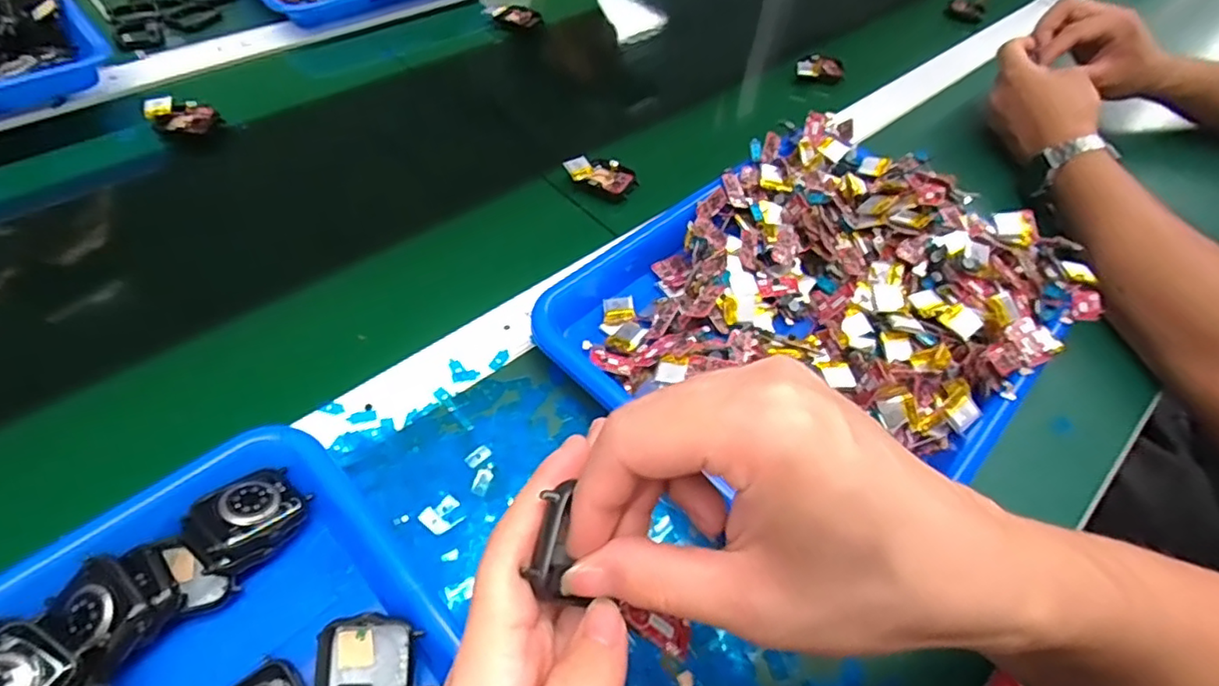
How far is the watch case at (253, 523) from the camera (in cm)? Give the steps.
Endpoints: (192, 553), (286, 471)
Physical size: about 6.0 cm
Apparent size = sqrt((286 - 192)^2 + (553 - 471)^2) = 125 px
Focal length: about 610 px
Depth = focal length * physical size / apparent size = 610 * 6.0 / 125 = 29.3 cm
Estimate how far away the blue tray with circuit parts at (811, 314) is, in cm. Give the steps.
Endpoints: (557, 285), (1032, 385)
Physical size: about 32.7 cm
Apparent size = sqrt((1032 - 557)^2 + (385 - 285)^2) = 485 px
Depth = focal length * physical size / apparent size = 610 * 32.7 / 485 = 41.1 cm
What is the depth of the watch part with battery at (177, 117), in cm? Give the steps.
Endpoints: (143, 113), (221, 117)
Physical size: about 6.5 cm
Apparent size = sqrt((221 - 143)^2 + (117 - 113)^2) = 78 px
Depth = focal length * physical size / apparent size = 610 * 6.5 / 78 = 50.8 cm
